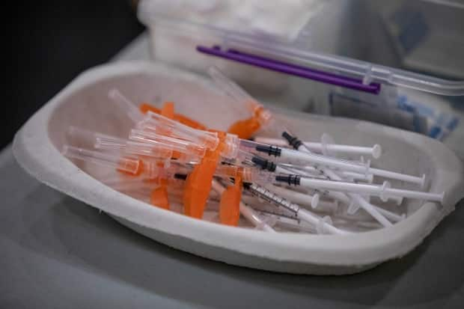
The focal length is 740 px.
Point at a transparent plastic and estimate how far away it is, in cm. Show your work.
Position in the image: (178, 130)
Opposite edges: (141, 121), (218, 143)
Apparent size = √((218 - 141)² + (143 - 121)²) = 80 px
Real size ≈ 4.5 cm
Distance from the camera = focal length × real size / apparent size = 740 × 4.5 / 80 = 41.6 cm
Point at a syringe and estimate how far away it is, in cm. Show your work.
Position in the image: (293, 209)
Opposite edges: (244, 183), (346, 233)
Apparent size = √((346 - 244)² + (233 - 183)²) = 114 px
Real size ≈ 6.3 cm
Distance from the camera = focal length × real size / apparent size = 740 × 6.3 / 114 = 40.9 cm
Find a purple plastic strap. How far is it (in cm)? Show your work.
Position in the image: (291, 69)
Opposite edges: (197, 47), (379, 89)
Apparent size = √((379 - 197)² + (89 - 47)²) = 187 px
Real size ≈ 11.4 cm
Distance from the camera = focal length × real size / apparent size = 740 × 11.4 / 187 = 45.1 cm
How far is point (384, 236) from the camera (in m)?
0.361
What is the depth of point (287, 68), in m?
0.455
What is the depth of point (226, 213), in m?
0.406
